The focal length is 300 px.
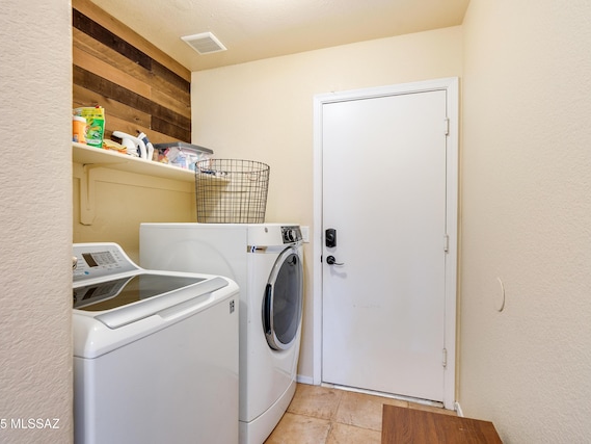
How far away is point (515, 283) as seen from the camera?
945mm

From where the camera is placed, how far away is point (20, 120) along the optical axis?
0.54 metres

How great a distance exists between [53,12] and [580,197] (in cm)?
111

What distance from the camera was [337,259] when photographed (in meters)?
2.10

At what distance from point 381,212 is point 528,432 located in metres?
1.35

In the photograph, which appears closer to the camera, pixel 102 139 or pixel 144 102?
pixel 102 139

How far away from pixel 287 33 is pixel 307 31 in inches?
5.4

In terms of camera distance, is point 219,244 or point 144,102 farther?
point 144,102

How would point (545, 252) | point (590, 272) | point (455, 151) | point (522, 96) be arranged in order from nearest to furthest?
point (590, 272), point (545, 252), point (522, 96), point (455, 151)

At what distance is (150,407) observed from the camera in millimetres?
826

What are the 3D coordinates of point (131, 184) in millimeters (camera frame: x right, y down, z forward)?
(-1040, -237, 1915)

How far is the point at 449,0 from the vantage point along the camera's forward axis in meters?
1.63

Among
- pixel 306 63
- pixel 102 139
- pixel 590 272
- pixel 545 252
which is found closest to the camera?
pixel 590 272

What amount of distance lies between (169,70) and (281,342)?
209 centimetres

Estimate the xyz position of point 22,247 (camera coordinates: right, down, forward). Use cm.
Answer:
(-49, 5, 54)

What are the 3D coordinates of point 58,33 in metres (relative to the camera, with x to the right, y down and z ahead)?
(-0.47, -0.37, 0.60)

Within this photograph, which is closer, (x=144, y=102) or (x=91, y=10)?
(x=91, y=10)

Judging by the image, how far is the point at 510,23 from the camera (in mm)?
1025

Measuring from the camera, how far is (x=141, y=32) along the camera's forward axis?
77.0 inches

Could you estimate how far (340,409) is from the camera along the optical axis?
189 cm

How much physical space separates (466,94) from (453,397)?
73.3 inches

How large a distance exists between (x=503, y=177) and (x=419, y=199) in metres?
0.83

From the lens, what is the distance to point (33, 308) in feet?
1.84
